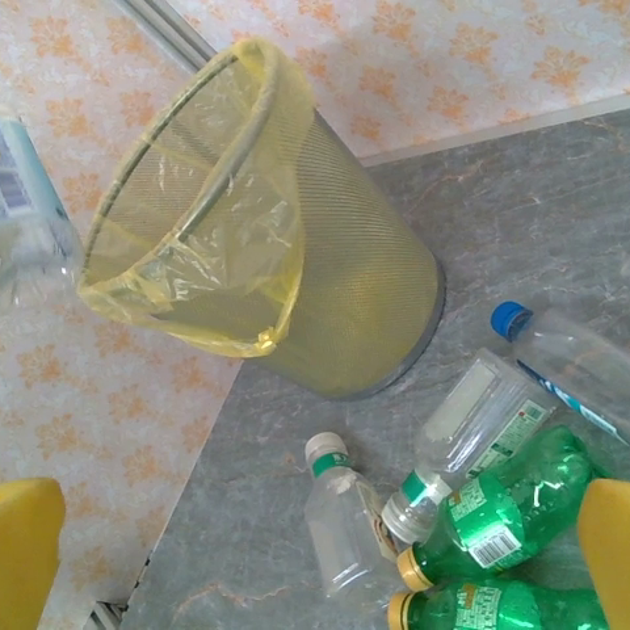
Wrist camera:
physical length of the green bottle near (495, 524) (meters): 0.158
